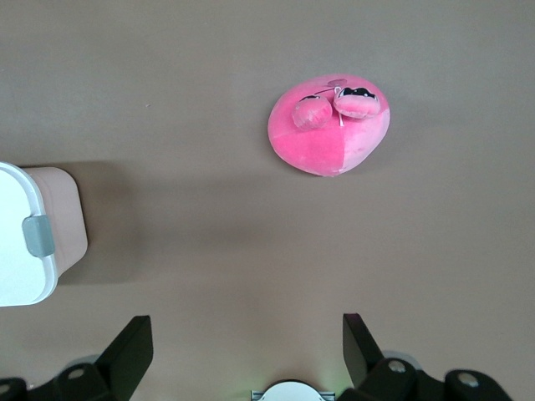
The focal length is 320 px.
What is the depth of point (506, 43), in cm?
52.9
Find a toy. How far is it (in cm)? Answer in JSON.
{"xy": [329, 129], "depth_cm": 43.9}
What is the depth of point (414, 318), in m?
0.652
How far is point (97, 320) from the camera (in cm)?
70.2
